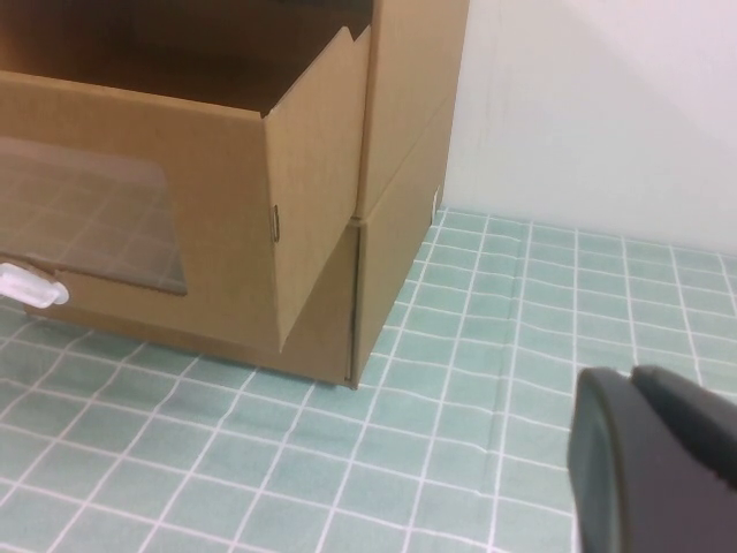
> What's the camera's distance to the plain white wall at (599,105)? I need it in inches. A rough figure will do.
about 27 in
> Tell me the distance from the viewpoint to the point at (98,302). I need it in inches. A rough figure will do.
about 15 in
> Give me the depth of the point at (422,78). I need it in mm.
about 508 mm
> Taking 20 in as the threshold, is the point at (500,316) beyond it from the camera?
yes
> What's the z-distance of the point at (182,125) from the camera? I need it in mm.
about 272 mm
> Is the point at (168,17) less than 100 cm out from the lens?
yes
